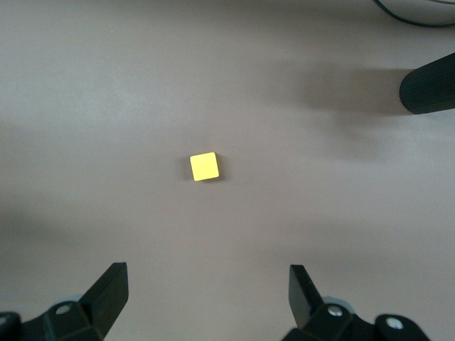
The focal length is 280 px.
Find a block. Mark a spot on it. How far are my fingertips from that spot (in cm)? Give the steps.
Where the fingertips would meet: pixel (211, 271), depth: about 16.4 cm
Block: pixel (205, 167), depth: about 54.6 cm
Forward = object depth - fingertip depth = 54.6 - 16.4 = 38.2 cm
Right of the fingertips: about -3.7 cm
Down from the fingertips: about -6.8 cm
Distance = sqrt(forward^2 + right^2 + down^2) = sqrt(38.2^2 + (-3.7)^2 + (-6.8)^2) = 39.0 cm
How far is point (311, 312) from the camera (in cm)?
11.3
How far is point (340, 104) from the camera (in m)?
0.58
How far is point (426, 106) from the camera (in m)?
0.52
